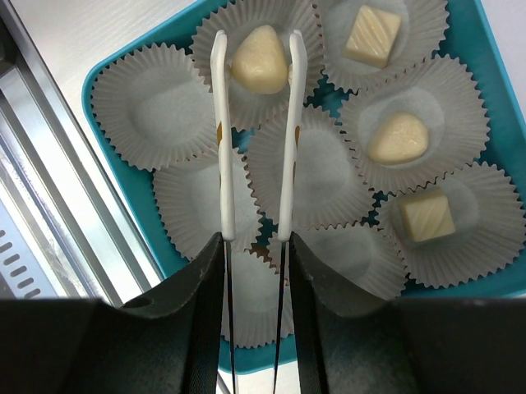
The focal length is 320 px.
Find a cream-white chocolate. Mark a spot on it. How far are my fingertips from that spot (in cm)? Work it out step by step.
Where the fingertips would meet: at (257, 242), depth ≈ 14.9 cm
Cream-white chocolate: at (370, 44), depth ≈ 17.2 cm
Ahead = object depth - fingertip depth = 17.2 - 14.9 = 2.3 cm
Right of the fingertips ≈ 6.1 cm
Down from the fingertips ≈ -10.4 cm
Total distance = √(ahead² + right² + down²) = √(2.3² + 6.1² + (-10.4)²) = 12.3 cm
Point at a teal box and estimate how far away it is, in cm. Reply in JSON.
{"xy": [470, 41], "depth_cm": 14.3}
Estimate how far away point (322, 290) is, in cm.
8.5
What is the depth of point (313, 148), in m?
0.18
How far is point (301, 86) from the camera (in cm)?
14.1
